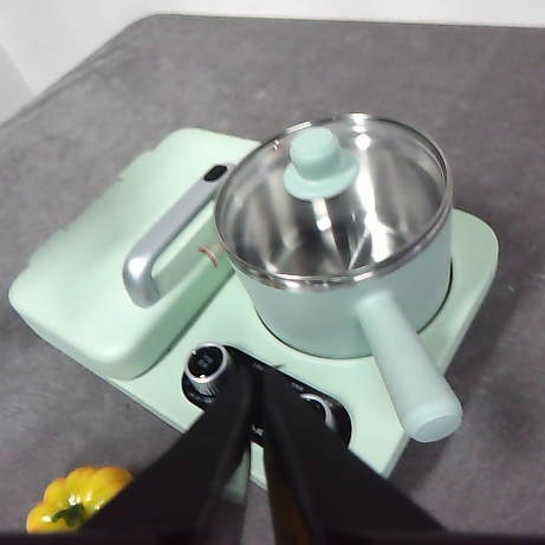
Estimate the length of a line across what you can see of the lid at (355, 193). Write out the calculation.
Physical size ~ 15.2 cm
Opposite edges: (218, 234), (445, 168)
Size in pixels = sqrt((445 - 218)**2 + (234 - 168)**2) = 236 px
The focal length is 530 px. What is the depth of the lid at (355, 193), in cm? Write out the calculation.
Depth = focal length * physical size / size in pixels = 530 * 15.2 / 236 = 34.1 cm
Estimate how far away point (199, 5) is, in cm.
97.5
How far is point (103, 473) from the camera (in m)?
0.37
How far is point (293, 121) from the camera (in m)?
0.68
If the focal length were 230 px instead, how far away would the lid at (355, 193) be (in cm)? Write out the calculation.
Depth = focal length * physical size / size in pixels = 230 * 15.2 / 236 = 14.8 cm
